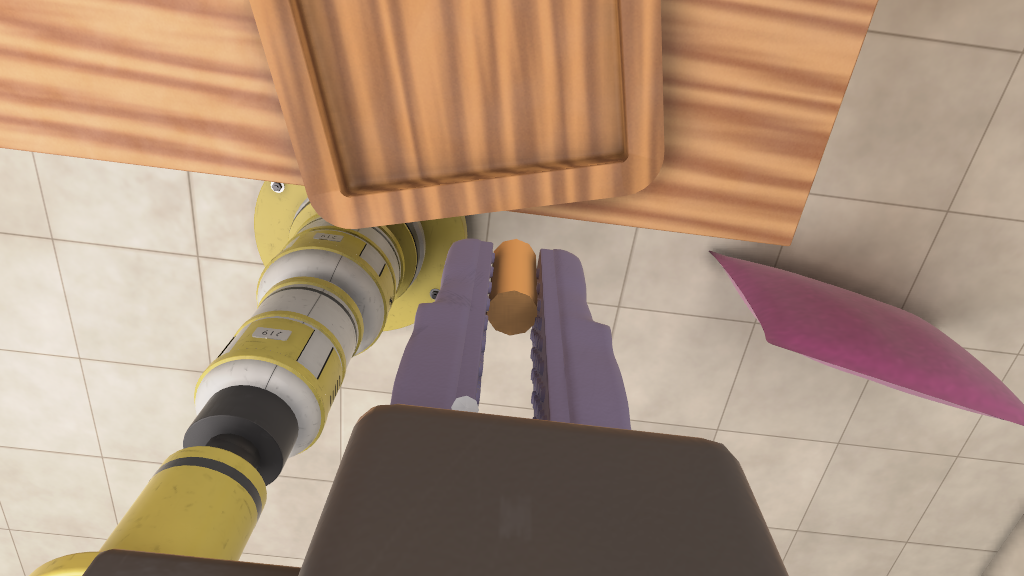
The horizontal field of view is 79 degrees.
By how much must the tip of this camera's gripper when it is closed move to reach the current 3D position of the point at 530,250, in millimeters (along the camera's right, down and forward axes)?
(5, -6, -2)

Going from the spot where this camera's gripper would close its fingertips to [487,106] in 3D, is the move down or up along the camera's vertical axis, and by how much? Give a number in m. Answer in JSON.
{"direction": "up", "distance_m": 0.128}

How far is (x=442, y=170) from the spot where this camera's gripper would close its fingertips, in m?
0.325

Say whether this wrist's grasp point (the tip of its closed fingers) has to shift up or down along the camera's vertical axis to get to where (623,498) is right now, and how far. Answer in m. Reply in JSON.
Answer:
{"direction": "down", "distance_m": 0.019}

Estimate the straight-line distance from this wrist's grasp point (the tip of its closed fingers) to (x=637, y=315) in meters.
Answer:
1.226

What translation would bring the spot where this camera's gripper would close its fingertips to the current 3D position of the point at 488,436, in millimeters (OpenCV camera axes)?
(-2, 15, -121)

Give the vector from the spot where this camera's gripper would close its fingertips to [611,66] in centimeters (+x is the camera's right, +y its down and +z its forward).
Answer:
(7.0, -15.2, 27.2)

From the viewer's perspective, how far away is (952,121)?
1.161 meters

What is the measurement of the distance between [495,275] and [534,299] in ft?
0.046

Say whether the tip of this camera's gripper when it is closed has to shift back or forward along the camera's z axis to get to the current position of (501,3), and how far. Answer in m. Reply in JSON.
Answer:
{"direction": "forward", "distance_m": 0.255}

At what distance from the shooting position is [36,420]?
5.005 ft

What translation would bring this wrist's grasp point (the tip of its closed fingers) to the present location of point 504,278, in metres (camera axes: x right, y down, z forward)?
(-0.002, 0.002, -0.020)

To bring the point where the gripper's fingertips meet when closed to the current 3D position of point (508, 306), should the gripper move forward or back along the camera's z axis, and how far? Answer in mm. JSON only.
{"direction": "back", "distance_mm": 25}

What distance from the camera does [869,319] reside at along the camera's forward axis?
3.563 ft

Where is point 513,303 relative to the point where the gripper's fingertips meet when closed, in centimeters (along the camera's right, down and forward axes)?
(0.0, 0.8, -2.5)

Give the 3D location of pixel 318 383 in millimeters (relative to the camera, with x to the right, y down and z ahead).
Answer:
(-238, 117, 768)

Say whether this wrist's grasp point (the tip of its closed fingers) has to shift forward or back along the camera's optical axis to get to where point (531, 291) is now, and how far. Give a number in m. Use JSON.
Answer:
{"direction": "back", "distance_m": 0.023}

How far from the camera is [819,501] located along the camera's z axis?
1601 millimetres

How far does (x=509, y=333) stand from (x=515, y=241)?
0.031 m
